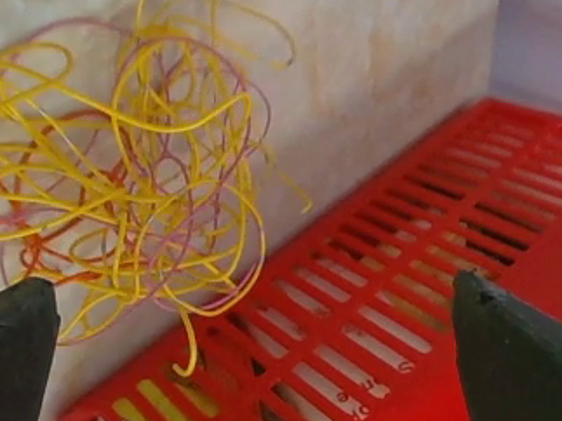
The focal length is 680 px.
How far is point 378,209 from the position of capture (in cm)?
40.8

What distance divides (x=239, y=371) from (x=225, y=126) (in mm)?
113

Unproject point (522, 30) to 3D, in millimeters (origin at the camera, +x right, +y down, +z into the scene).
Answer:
(167, -125, 478)

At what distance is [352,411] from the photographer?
0.297 metres

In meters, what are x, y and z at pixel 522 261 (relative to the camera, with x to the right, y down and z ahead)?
(0.124, 0.026, 0.357)

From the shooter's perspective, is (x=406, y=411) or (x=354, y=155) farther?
(x=354, y=155)

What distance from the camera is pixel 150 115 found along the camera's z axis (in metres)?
0.267

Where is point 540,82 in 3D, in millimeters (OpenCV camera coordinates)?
(185, -92, 493)

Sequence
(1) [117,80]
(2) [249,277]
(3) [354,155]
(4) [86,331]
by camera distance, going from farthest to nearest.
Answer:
(3) [354,155] → (2) [249,277] → (4) [86,331] → (1) [117,80]

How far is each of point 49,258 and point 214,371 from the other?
4.01 inches

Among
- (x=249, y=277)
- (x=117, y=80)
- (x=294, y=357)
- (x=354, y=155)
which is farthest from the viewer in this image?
(x=354, y=155)

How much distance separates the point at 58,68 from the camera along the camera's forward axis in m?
0.230

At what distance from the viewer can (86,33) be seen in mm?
231

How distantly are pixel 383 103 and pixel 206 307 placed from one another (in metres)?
0.164

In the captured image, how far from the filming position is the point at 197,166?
0.943ft

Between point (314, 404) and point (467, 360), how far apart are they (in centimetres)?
17.2

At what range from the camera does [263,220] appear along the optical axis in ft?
1.214

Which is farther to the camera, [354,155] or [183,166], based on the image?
[354,155]

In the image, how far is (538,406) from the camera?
10.4cm

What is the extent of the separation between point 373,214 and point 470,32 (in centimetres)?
14.8

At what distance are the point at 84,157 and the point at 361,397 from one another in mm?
155

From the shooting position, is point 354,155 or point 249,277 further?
point 354,155

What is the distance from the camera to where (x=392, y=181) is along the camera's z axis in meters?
0.431
